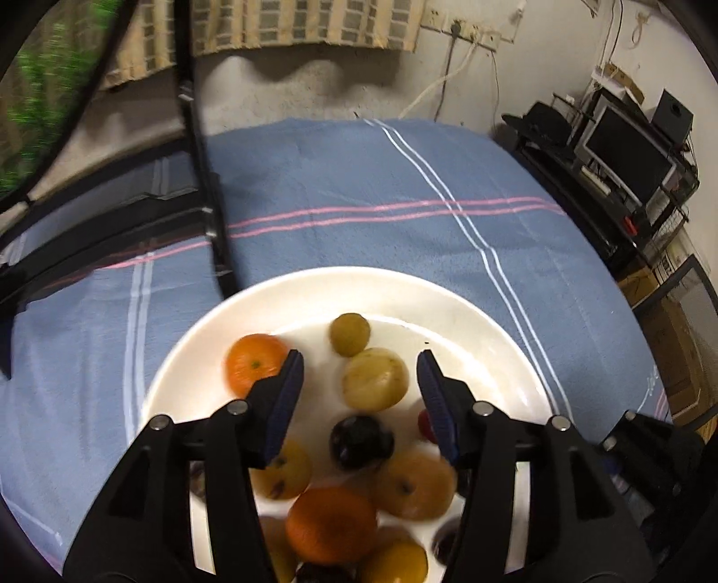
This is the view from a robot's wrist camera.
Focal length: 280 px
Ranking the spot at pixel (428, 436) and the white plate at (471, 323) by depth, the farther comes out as the white plate at (471, 323).
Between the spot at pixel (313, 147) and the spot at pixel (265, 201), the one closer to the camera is the spot at pixel (265, 201).
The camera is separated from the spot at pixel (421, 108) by 79.1cm.
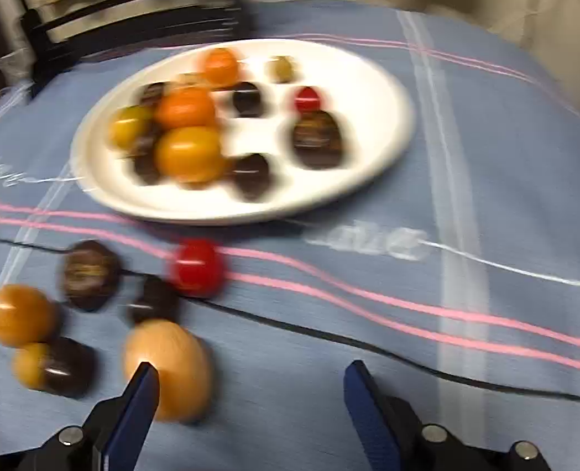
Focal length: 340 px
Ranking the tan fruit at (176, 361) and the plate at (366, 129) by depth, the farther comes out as the plate.
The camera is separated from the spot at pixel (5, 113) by 38.0cm.
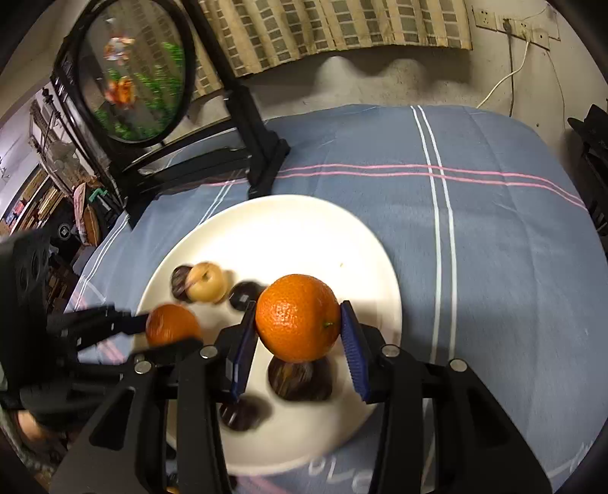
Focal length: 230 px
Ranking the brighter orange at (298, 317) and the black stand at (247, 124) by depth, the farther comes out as the black stand.
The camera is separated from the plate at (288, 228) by 23.3cm.
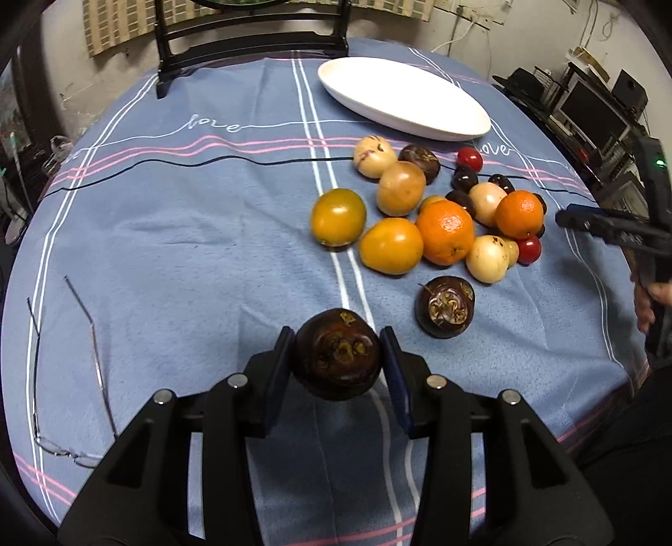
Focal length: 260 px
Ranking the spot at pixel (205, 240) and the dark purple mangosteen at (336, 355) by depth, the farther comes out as the spot at pixel (205, 240).
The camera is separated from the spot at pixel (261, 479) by 10.2cm.
